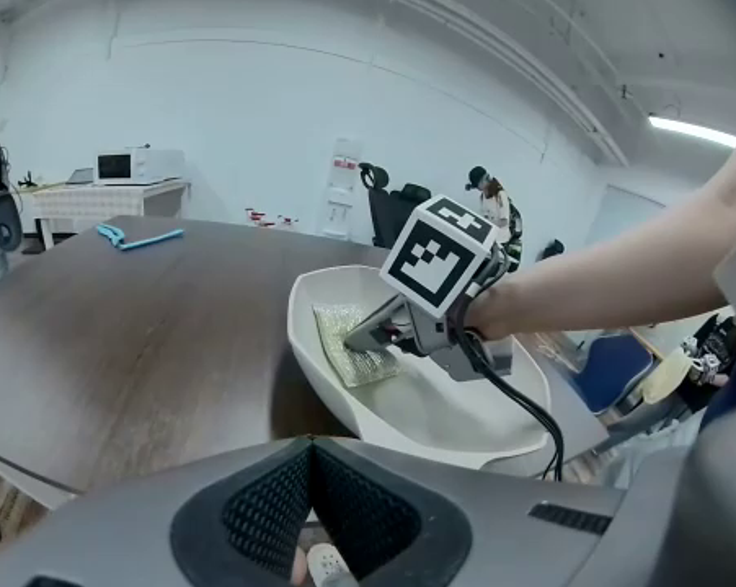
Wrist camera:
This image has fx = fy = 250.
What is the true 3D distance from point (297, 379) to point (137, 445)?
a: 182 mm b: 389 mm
a

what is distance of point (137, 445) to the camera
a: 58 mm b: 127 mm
b

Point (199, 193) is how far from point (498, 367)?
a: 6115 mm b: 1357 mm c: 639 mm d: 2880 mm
d

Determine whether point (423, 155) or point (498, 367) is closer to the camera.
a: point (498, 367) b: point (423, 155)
a

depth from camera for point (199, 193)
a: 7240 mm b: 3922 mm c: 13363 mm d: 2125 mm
d

